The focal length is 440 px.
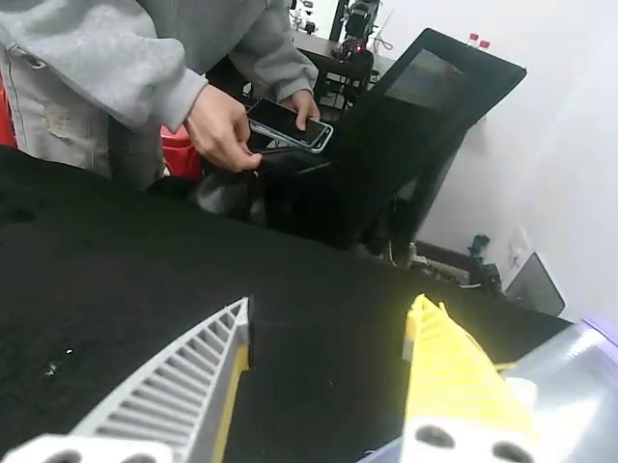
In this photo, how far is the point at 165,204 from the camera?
1.828 feet

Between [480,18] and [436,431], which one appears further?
[480,18]

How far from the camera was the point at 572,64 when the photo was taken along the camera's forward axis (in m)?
1.216

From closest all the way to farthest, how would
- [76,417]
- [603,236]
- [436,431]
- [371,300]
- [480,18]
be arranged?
[436,431]
[76,417]
[371,300]
[603,236]
[480,18]

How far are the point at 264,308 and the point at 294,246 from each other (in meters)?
0.119

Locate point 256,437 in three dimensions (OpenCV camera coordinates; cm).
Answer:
(-3.2, 15.9, 33.2)

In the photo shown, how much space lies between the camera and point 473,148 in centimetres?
152.6

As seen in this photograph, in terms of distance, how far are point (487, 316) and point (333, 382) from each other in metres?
0.226

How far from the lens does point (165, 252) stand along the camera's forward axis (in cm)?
48.2

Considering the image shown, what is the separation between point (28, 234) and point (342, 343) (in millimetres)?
340

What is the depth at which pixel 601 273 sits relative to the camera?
39.74 inches

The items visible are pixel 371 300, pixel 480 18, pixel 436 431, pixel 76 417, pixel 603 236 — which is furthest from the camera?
pixel 480 18

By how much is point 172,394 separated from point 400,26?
5.824ft

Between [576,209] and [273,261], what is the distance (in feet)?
3.197

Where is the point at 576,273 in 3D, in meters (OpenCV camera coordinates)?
(0.686, 0.117, 1.088)

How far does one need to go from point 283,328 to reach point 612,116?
1.072 meters

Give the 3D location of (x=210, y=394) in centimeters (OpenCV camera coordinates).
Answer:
(-1.8, 3.4, 9.0)

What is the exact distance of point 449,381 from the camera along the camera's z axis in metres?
0.092

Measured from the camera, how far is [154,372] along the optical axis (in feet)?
0.302

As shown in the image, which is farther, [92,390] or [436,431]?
[92,390]

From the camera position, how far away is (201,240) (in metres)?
0.514

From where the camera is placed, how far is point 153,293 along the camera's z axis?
1.404 ft
